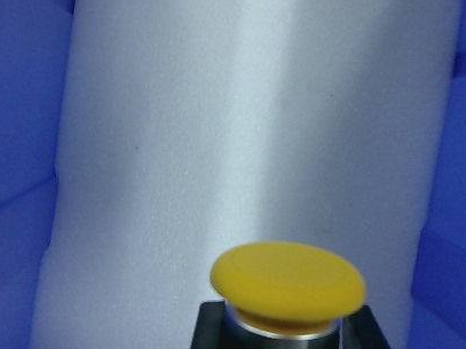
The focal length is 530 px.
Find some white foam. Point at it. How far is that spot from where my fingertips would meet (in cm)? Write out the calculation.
Where the fingertips would meet: at (284, 336), depth ≈ 16.0 cm
White foam: at (259, 71), depth ≈ 24.4 cm
Ahead = object depth - fingertip depth = 24.4 - 16.0 = 8.4 cm
Right of the fingertips ≈ -0.5 cm
Down from the fingertips ≈ -9.2 cm
Straight-line distance = √(ahead² + right² + down²) = √(8.4² + (-0.5)² + (-9.2)²) = 12.5 cm
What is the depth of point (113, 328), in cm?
24.6
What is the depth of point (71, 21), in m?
0.232
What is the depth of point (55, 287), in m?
0.242
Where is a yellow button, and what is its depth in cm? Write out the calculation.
Position in the image: (290, 287)
Edge pixels: (214, 287), (364, 287)
Apparent span = 364 - 214 = 150 px
True span ≈ 4.0 cm
Depth = focal length · true span / apparent span = 530 · 4.0 / 150 = 14.1 cm
